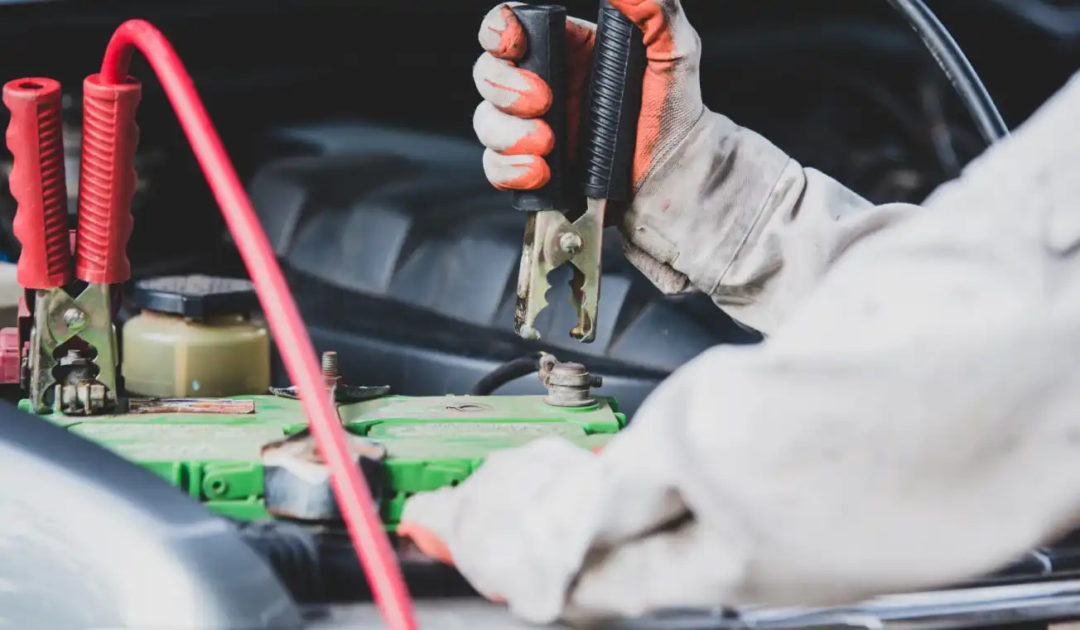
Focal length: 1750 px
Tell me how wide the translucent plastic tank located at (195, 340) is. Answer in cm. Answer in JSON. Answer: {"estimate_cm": 7.3}
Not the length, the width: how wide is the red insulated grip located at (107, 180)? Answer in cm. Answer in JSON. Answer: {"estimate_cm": 2.5}
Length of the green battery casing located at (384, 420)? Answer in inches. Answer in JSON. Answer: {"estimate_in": 10.3}
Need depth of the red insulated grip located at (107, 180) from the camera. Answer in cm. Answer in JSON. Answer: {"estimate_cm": 78.8}
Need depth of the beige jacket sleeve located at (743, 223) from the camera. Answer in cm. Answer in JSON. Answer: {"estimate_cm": 91.8}
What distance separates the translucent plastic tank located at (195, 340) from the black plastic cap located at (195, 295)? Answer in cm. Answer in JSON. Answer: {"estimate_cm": 2.2}
